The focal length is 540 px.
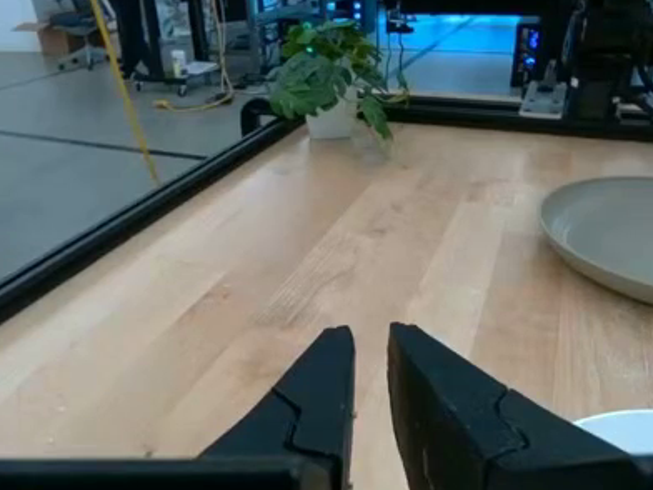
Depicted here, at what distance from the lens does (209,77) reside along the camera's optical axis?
11.945 ft

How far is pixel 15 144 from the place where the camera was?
3083 mm

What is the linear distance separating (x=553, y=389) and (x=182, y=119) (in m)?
3.35

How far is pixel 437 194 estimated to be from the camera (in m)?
0.53

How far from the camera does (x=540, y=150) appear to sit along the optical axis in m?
0.62

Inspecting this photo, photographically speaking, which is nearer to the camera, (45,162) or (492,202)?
(492,202)

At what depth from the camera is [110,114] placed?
3.52 meters

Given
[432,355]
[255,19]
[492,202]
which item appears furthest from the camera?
[255,19]

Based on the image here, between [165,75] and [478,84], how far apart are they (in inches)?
80.63

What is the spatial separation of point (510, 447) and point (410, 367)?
2.8 cm

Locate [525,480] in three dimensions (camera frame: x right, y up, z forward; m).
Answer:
(0.019, -0.023, 0.053)

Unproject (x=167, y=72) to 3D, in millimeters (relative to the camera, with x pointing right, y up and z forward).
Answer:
(-1077, 1166, 3614)

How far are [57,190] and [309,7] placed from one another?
89.41 inches

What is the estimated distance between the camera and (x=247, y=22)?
11.572 feet

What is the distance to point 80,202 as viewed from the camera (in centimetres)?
235.0

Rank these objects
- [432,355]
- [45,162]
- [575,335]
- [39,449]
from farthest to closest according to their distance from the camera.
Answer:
[45,162], [575,335], [39,449], [432,355]

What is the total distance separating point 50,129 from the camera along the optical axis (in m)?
3.29

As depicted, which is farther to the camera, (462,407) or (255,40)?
(255,40)

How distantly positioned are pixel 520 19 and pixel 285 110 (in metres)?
0.69

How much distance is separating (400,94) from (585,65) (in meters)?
0.21

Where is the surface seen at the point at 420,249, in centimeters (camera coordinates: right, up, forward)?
(7.5, -0.3, 43.5)

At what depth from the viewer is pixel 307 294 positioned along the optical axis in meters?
0.39

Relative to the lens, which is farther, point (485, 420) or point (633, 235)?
point (633, 235)
